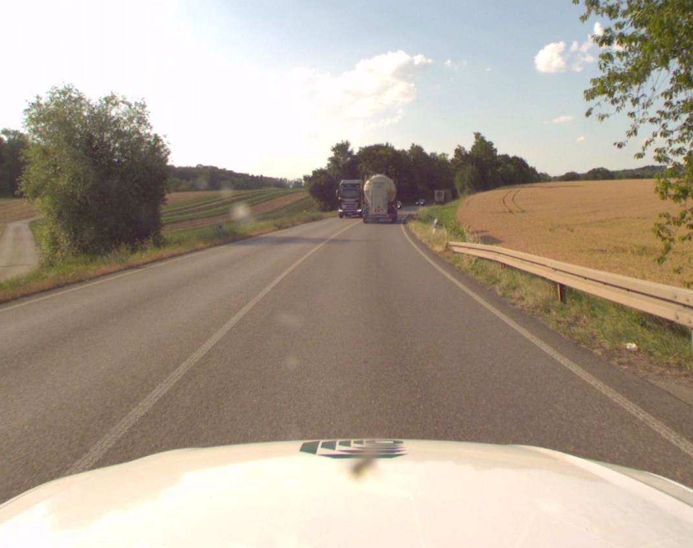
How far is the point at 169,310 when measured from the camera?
958 cm

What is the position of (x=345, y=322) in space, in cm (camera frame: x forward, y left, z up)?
(828, 2, -60)

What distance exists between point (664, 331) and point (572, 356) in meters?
1.09

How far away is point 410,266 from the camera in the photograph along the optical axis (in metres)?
16.2

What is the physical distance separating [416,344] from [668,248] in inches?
350

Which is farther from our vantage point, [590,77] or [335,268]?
[335,268]

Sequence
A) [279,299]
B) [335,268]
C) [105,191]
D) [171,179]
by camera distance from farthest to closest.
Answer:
[171,179] → [105,191] → [335,268] → [279,299]

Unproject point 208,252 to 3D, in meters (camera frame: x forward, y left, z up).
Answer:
(21.20, 4.68, 0.77)

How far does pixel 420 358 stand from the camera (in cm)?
645

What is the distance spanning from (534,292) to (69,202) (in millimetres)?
24324

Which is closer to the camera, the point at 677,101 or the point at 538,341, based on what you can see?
the point at 538,341

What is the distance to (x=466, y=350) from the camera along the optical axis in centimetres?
670

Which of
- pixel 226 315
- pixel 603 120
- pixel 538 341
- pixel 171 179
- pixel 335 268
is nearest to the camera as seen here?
pixel 538 341

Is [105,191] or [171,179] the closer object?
[105,191]

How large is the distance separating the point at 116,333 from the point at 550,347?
16.5 ft

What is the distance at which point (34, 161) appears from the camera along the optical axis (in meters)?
30.2

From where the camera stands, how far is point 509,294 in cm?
1097

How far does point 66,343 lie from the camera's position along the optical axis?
7.31 metres

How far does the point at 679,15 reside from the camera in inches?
296

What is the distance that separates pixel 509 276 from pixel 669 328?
558cm

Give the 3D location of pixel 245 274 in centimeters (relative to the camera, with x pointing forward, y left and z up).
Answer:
(1446, 233, 3)

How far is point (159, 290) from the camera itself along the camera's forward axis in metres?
11.7

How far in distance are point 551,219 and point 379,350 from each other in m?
60.8
